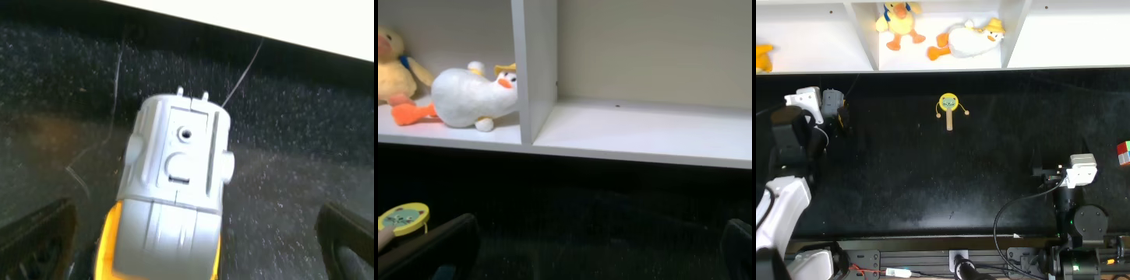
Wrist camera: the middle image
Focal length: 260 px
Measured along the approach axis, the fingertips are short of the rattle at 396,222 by 128 mm.
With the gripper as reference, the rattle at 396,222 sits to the left.
